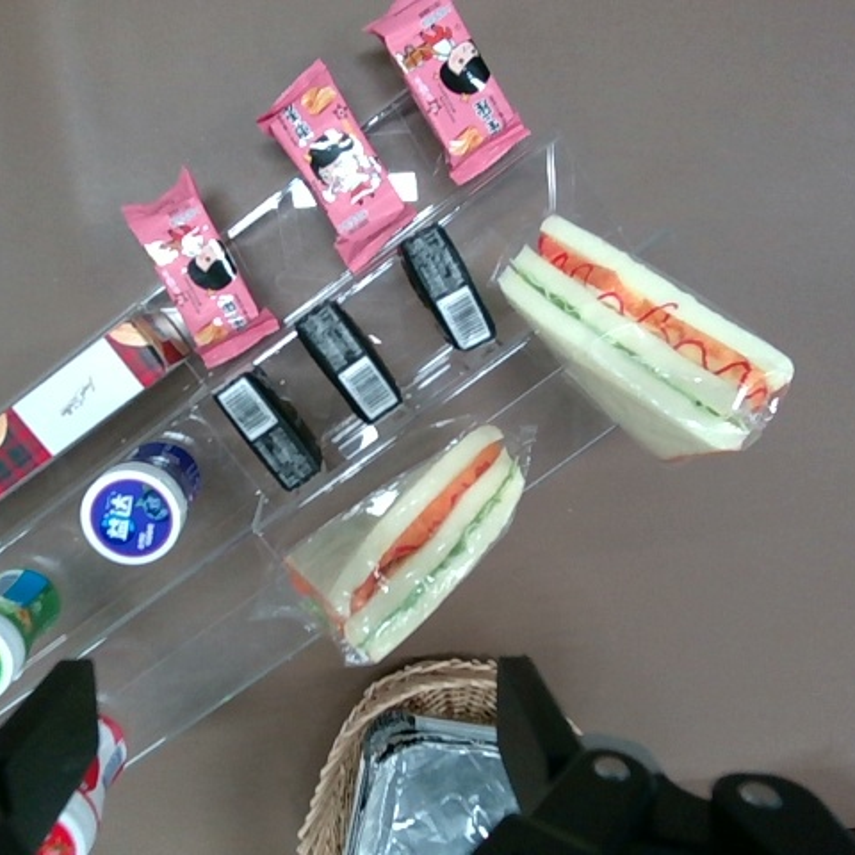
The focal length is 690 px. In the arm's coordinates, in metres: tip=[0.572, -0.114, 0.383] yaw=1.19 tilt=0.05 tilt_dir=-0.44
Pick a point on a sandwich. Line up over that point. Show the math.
Sandwich: pixel (692, 383)
Spot straight below the gripper: (337, 411)
Error right in the picture ≈ 0.161 m
Error up in the picture ≈ 0.042 m
Picture right, in the arm's axes = (cos(yaw), sin(yaw)) = (cos(1.19), sin(1.19)) = (0.372, 0.928)
Picture up, in the arm's axes = (-sin(yaw), cos(yaw)) = (-0.928, 0.372)
Move = error right × picture right + error up × picture up = 0.161 × (0.372, 0.928) + 0.042 × (-0.928, 0.372) = (0.021, 0.165) m
Goal = tip + move = (0.572, -0.114) + (0.021, 0.165) = (0.593, 0.051) m
Distance to move = √(0.021² + 0.165²) = 0.166 m
Lined up to begin with (within 0.02 m)? 0.166 ≥ 0.02, so no
